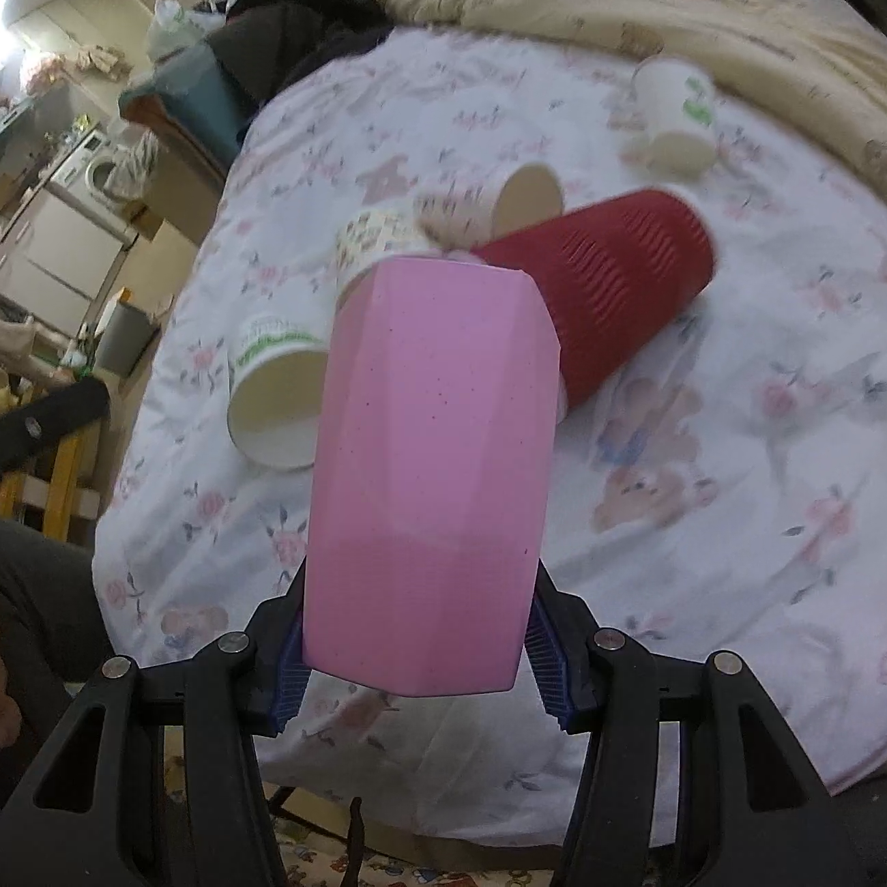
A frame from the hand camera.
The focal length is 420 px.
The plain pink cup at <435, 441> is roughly 50 millimetres across.
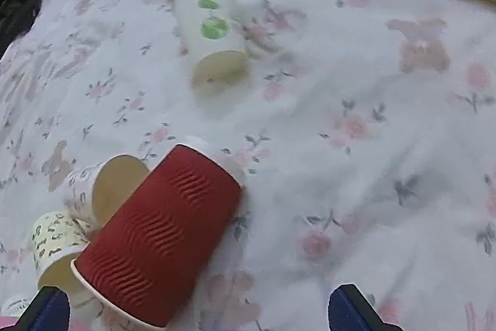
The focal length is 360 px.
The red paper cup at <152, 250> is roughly 72 millimetres across.
